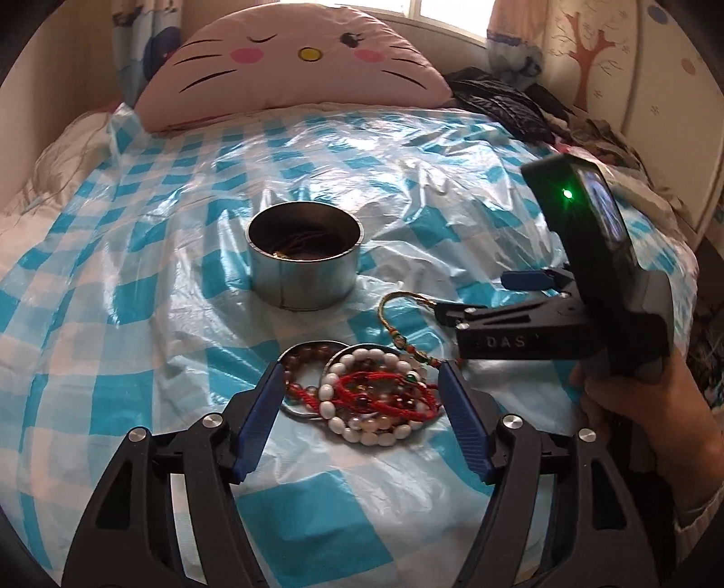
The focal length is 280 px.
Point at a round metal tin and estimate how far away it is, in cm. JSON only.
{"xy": [304, 263], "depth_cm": 19.2}
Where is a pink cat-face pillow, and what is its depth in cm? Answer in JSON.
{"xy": [290, 68], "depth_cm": 62.5}
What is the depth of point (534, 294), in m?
0.23
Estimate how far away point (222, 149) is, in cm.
51.6
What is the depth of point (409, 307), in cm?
22.6
